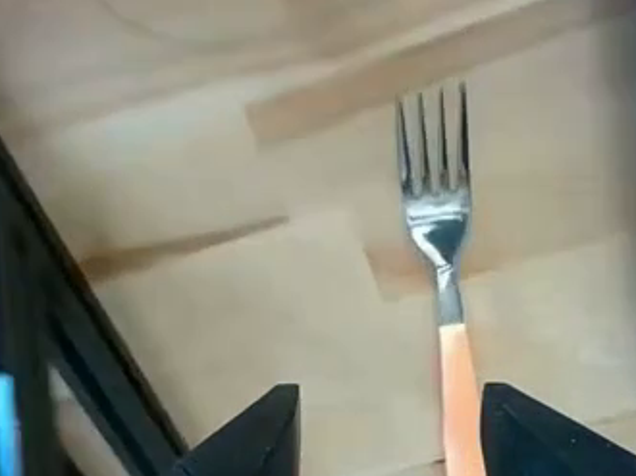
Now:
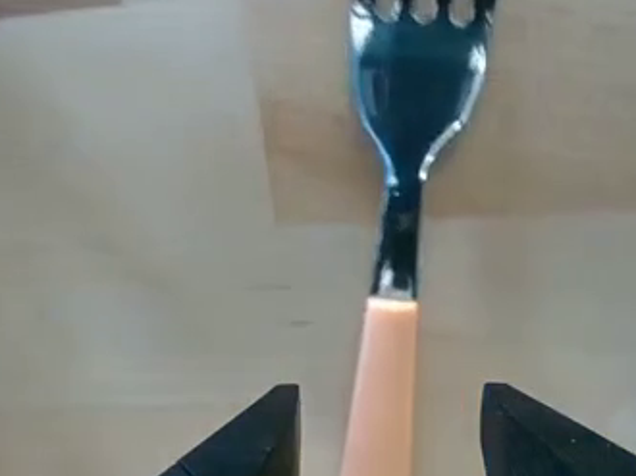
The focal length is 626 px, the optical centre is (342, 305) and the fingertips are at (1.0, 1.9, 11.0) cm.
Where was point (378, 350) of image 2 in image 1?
[449, 352]
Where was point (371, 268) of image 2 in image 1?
[437, 313]
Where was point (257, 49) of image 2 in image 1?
[359, 226]
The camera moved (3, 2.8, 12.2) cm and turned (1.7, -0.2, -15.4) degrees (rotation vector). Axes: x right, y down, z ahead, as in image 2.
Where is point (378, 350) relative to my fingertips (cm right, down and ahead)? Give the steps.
Same point in image 1: (449, 352)
Lens distortion: small
Corrected for the turn = (449, 352) rotated by (-1.7, 0.2, 15.4) degrees = (433, 398)
Parallax in x = 433 − 378 = 55 px
Pixels from centre = 433 − 342 = 91 px
Depth = (focal length × move right − pixels from centre × move ahead) ÷ parallax = (626 × 3 − 91 × 12.2) ÷ 55 = (1878 − 1110.2) ÷ 55 = 767.8 ÷ 55 = 14.0 cm
Right of the camera = (x − centre x) × depth ÷ focal length = (378 − 342) × 14.0 ÷ 626 = 0.8 cm
Down from the camera = (y − centre y) × depth ÷ focal length = (350 − 305) × 14.0 ÷ 626 = 1.0 cm
From the fingertips = (right, down, depth) − fingertips = (0.8, 1.0, 14.0) − (1.0, 1.9, 11.0) = (-0.2, -0.9, 3.0) cm
Between the fingers? no
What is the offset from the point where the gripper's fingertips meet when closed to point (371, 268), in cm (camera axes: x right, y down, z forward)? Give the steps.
Same point in image 1: (437, 313)
Lens distortion: small
Corrected for the turn = (437, 313) rotated by (-1.7, 0.2, 15.4) degrees = (431, 357)
Parallax in y = 357 − 268 = 89 px
Pixels from centre = 357 − 305 = 52 px
Depth = (focal length × move down − pixels from centre × move ahead) ÷ parallax = (626 × 2.8 − 52 × 12.2) ÷ 89 = (1752.8 − 634.4) ÷ 89 = 1118.4 ÷ 89 = 12.6 cm
Right of the camera = (x − centre x) × depth ÷ focal length = (371 − 342) × 12.6 ÷ 626 = 0.6 cm
Down from the camera = (y − centre y) × depth ÷ focal length = (268 − 305) × 12.6 ÷ 626 = -0.7 cm
From the fingertips = (right, down, depth) − fingertips = (0.6, -0.7, 12.6) − (1.0, 1.9, 11.0) = (-0.4, -2.6, 1.6) cm
Between the fingers? no
